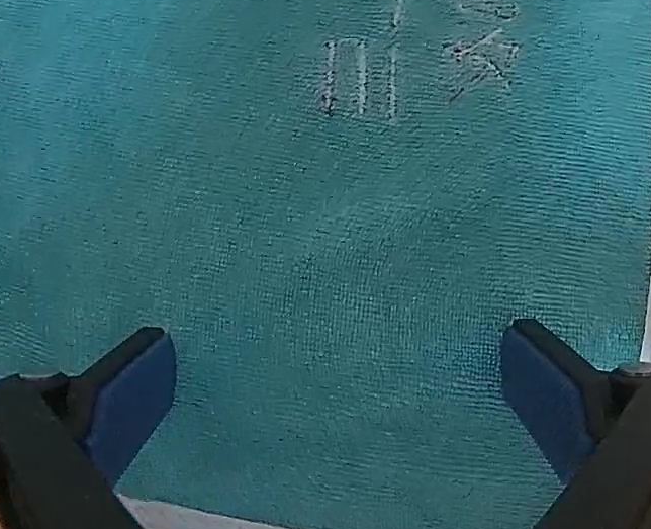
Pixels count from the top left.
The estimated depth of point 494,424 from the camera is 17 centimeters.
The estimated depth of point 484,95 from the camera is 19 centimeters.
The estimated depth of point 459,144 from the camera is 19 centimeters.
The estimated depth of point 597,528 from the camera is 6 centimeters.
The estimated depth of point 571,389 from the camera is 11 centimeters.
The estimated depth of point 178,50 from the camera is 20 centimeters.
